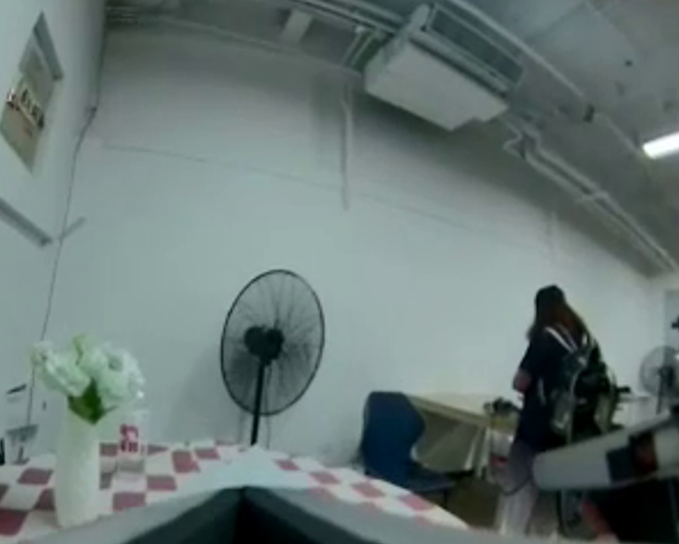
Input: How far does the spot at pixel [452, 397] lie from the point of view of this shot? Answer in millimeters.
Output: roughly 2498 mm
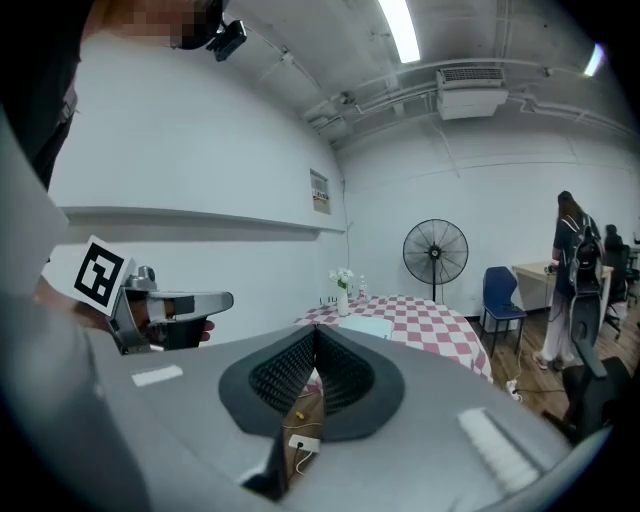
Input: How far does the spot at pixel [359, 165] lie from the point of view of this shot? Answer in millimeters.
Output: roughly 2207 mm
